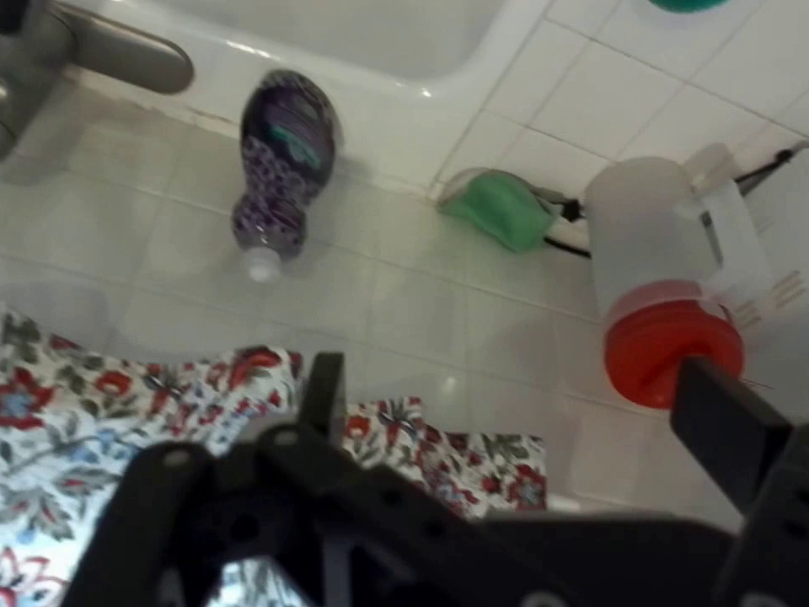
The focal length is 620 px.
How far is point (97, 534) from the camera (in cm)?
9.0
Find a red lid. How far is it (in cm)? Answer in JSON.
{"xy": [659, 341], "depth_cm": 55.7}
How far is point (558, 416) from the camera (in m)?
0.642
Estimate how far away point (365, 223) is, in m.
0.681
